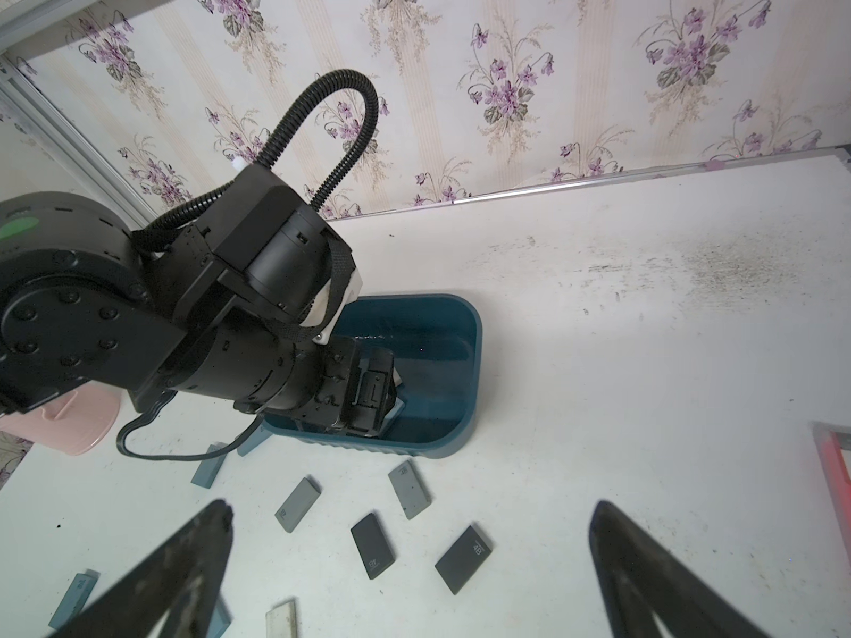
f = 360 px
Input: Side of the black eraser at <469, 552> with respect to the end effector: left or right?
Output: right
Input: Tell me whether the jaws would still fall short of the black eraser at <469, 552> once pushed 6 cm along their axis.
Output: yes
